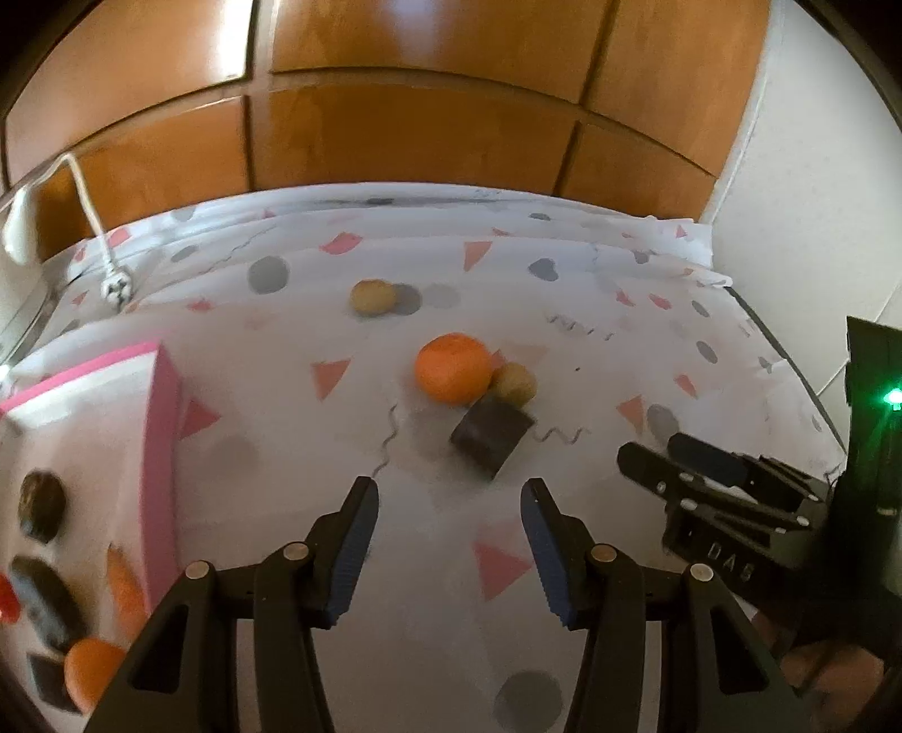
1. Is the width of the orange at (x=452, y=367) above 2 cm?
yes
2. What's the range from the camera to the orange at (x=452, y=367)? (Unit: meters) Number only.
0.170
